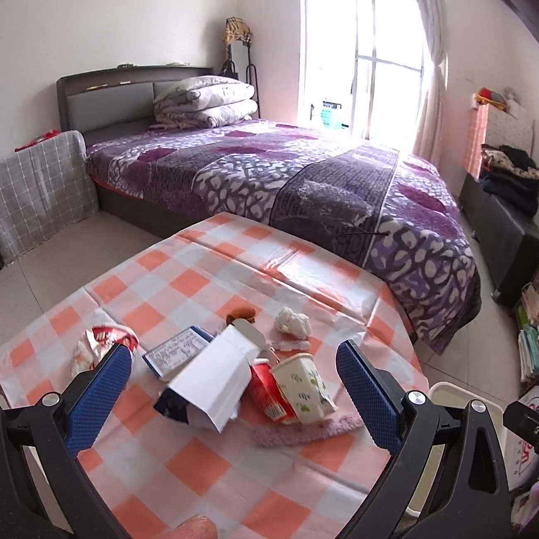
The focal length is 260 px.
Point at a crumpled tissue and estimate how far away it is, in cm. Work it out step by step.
Position in the image: (293, 321)
Opposite edges: (275, 316), (311, 330)
Span in the image = √((311 - 275)² + (330 - 316)²) = 39 px
Actual span ≈ 5.8 cm
Depth = focal length · actual span / span in the image = 260 · 5.8 / 39 = 38.7 cm
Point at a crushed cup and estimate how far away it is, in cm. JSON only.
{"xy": [305, 385], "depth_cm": 25.4}
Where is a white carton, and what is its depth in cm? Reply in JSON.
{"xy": [214, 373], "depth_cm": 24.0}
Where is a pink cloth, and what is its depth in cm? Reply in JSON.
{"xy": [305, 431], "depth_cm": 25.3}
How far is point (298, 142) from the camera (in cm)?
113.7
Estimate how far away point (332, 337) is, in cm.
37.0
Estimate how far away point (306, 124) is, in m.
2.31
